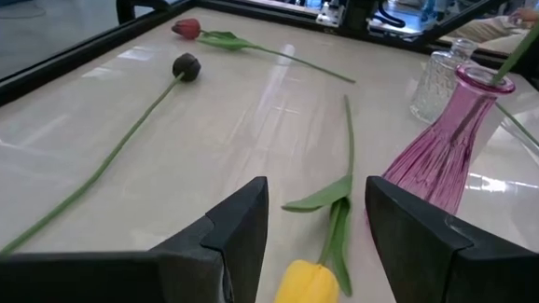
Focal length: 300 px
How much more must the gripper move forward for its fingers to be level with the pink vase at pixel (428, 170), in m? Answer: Approximately 0.102 meters.
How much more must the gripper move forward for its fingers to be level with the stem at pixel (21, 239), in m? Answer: Approximately 0.078 meters.
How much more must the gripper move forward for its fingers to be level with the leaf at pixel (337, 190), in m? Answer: Approximately 0.134 meters.
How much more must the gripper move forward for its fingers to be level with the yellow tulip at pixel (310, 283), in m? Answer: Approximately 0.050 meters.
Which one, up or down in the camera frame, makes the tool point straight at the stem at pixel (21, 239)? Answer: Direction: down.
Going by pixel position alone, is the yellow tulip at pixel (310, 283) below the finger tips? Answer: Yes.
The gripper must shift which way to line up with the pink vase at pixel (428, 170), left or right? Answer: Looks like right.
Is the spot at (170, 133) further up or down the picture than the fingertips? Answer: The spot at (170, 133) is further up in the picture.
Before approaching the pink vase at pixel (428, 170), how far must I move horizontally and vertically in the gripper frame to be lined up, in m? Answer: The gripper should go 0.091 meters right and 0.041 meters down.
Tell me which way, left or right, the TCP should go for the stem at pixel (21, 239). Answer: left
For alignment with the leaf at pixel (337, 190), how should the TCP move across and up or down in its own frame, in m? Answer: The in-plane displacement from the gripper axis to the leaf at pixel (337, 190) amounts to 0.031 meters right and 0.075 meters down.
